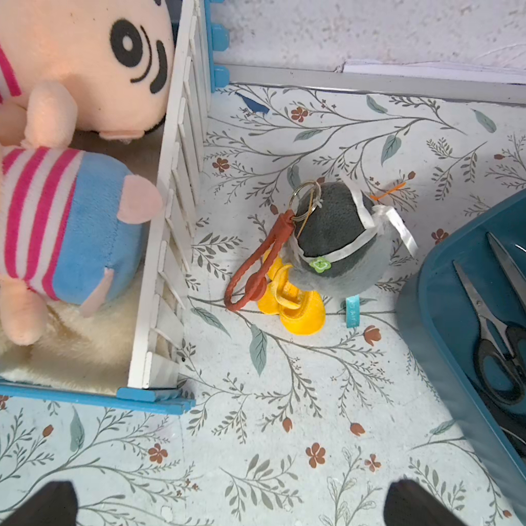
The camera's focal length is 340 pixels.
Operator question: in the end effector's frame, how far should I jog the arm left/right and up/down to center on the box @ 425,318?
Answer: Right 12.5 centimeters, then down 2.4 centimeters.
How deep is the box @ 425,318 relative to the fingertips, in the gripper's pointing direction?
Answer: Approximately 13.9 centimeters.
